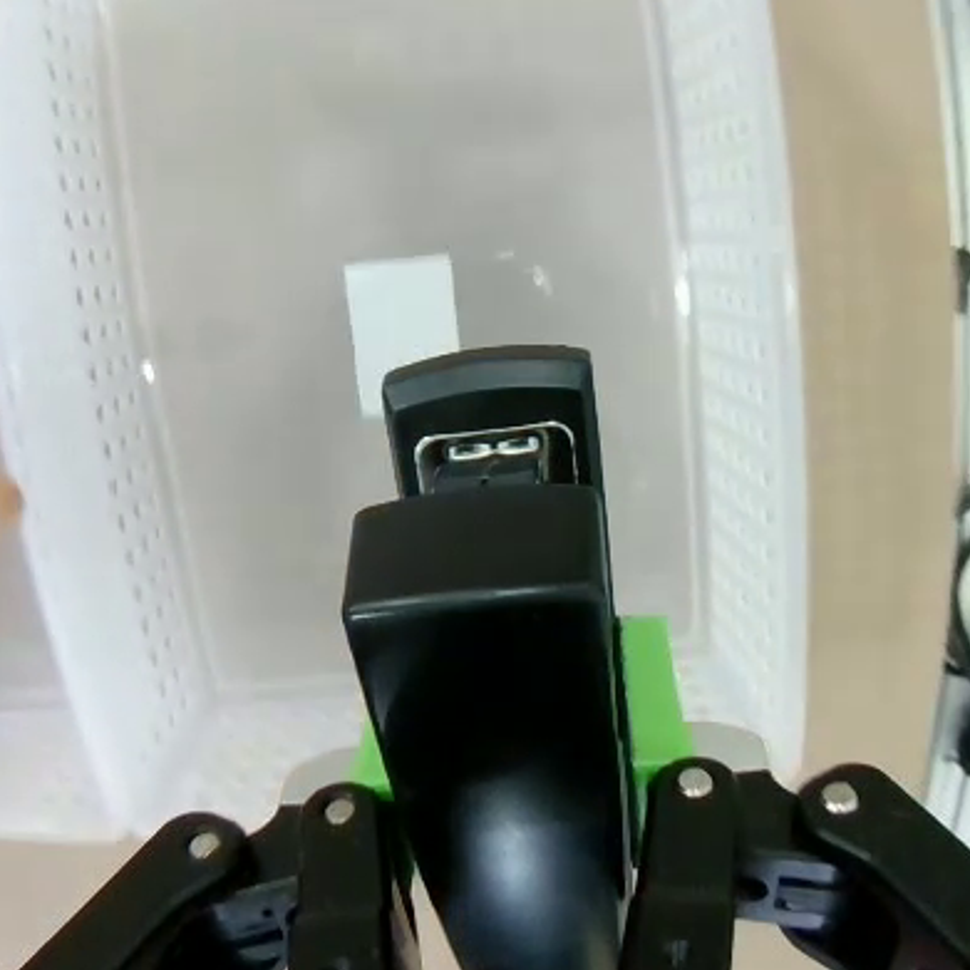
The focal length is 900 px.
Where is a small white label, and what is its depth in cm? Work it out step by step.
Location: (398, 298)
Opposite edges: (354, 342), (458, 329)
Size in pixels = √((458 - 354)² + (342 - 329)²) = 105 px
Real size ≈ 3.5 cm
Distance from the camera = focal length × real size / size in pixels = 900 × 3.5 / 105 = 30.0 cm
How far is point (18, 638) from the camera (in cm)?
32.7
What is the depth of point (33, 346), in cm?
23.9
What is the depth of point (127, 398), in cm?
29.1
